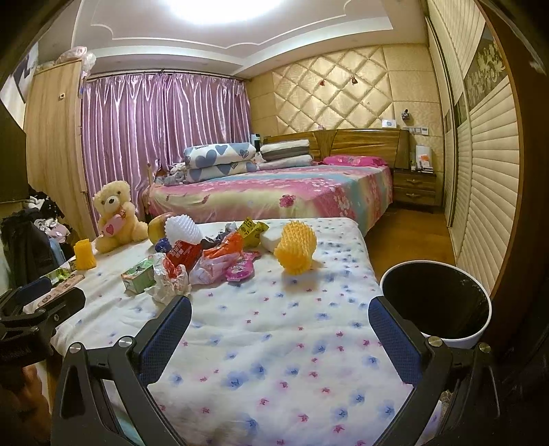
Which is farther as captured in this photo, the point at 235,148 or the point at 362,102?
the point at 362,102

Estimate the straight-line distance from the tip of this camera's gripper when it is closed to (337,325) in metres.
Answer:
0.099

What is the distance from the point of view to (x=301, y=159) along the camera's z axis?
1.937m

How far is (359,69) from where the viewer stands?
1814 millimetres

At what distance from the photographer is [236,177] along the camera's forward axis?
5.051 ft

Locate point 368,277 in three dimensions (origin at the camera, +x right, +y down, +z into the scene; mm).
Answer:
(120, 55, 262)

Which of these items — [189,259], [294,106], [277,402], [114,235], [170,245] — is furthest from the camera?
[294,106]

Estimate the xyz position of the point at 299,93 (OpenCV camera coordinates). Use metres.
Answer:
(0.283, -1.975, 2.428)

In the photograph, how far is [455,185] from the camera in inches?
48.75

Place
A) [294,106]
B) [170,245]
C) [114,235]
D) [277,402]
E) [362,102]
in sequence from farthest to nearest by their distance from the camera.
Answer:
[294,106] > [362,102] > [114,235] > [170,245] > [277,402]

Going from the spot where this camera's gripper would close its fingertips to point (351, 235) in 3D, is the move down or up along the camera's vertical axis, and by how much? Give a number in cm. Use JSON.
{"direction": "up", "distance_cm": 3.9}

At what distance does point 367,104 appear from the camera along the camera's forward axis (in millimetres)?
2001

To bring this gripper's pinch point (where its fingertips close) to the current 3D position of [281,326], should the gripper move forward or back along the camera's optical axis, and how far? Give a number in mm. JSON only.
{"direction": "forward", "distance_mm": 71}

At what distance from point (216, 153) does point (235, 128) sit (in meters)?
1.494

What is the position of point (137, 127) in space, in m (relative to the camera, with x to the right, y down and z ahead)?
(-1.544, -1.191, 1.685)

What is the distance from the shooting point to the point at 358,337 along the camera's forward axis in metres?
0.172

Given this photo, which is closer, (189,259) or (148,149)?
(189,259)

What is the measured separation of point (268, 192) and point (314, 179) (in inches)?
11.51

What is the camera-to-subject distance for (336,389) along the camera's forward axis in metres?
0.125

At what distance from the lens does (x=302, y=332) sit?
0.622 ft

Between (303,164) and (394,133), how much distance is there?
116.7 cm

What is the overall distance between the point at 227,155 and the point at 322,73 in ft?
5.941

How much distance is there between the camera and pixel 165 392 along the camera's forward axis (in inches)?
4.79

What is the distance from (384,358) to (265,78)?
355.9cm

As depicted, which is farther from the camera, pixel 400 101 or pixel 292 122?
pixel 292 122

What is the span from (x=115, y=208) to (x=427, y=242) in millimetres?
1755

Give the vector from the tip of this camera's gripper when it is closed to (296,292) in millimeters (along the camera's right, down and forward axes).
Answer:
(21, 32, 122)
